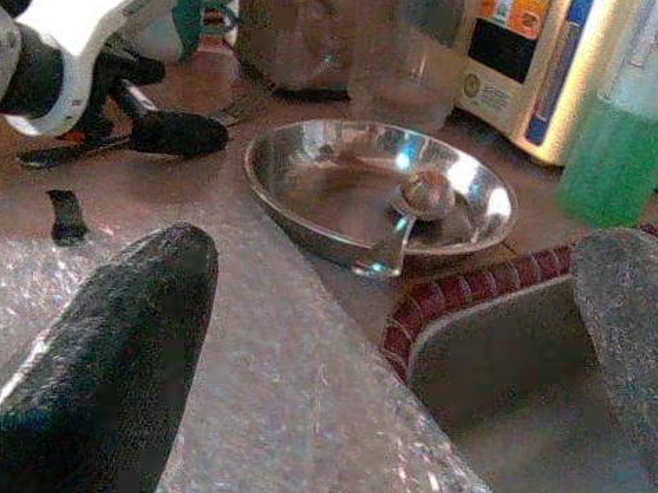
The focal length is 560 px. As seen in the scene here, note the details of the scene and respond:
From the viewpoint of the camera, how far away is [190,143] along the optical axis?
0.356 meters

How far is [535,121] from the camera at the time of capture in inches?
15.90

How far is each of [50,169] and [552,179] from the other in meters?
0.347

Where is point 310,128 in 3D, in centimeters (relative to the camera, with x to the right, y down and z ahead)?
(-1.2, -8.0, 37.4)

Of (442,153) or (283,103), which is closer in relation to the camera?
(442,153)

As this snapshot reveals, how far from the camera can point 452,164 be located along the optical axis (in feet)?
1.214

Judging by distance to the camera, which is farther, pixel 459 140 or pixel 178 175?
pixel 459 140

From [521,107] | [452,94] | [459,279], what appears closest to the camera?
[459,279]

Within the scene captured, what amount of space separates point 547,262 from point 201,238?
0.950ft

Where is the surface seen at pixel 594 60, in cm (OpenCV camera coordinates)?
(17.9, -12.6, 35.8)

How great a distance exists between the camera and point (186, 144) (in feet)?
1.165

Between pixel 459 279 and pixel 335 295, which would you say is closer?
pixel 335 295

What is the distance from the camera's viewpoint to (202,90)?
46.6 cm

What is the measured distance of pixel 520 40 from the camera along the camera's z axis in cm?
40.4

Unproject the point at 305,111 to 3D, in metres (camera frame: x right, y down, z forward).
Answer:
(-0.020, -0.114, 0.465)

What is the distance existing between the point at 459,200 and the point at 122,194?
20.2 centimetres

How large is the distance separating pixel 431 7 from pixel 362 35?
6.3 centimetres

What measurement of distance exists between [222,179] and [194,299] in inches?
10.55

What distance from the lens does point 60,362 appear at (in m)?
0.062

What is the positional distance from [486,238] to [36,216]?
0.765 ft

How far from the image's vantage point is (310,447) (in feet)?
0.597

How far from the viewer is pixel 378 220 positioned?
34.4 centimetres

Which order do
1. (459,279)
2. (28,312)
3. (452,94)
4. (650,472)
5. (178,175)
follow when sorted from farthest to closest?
1. (452,94)
2. (178,175)
3. (459,279)
4. (28,312)
5. (650,472)
